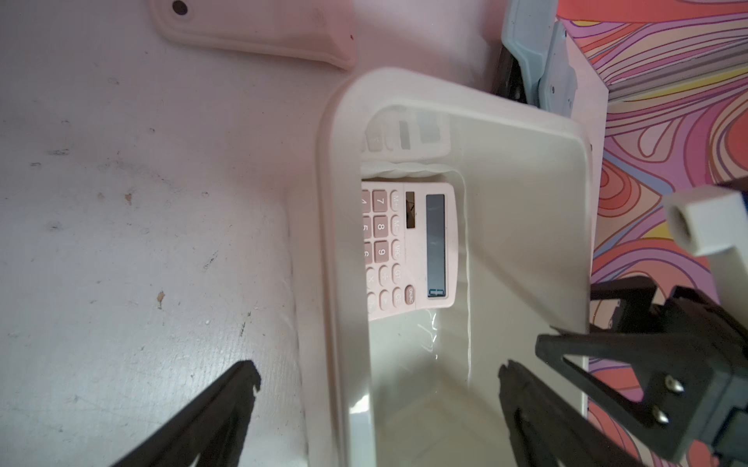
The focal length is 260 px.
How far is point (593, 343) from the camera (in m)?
0.171
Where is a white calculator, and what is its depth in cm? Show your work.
Location: (411, 245)
Edges: (408, 182), (414, 309)
Size in pixels = √((414 − 408)² + (309 − 182)²) = 127 px
Physical size ≈ 11.3 cm
Distance = focal length × physical size / size in pixels = 260 × 11.3 / 127 = 23.1 cm
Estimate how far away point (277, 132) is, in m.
0.205
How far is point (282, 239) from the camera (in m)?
0.212
